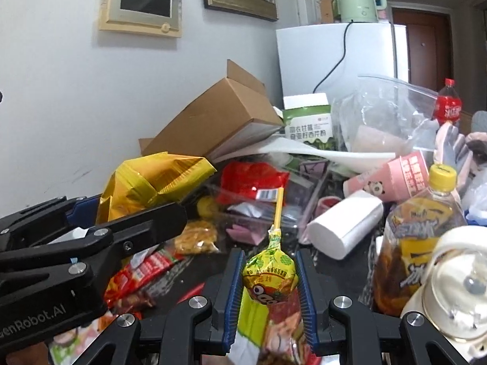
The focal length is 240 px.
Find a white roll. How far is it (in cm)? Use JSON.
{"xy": [337, 231], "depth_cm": 35.5}
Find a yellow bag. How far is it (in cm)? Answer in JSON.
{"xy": [142, 183], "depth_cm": 10.8}
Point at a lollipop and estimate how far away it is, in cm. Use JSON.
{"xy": [269, 279], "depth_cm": 10.2}
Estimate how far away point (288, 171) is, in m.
0.458
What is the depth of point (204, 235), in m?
0.432
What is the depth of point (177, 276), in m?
0.378
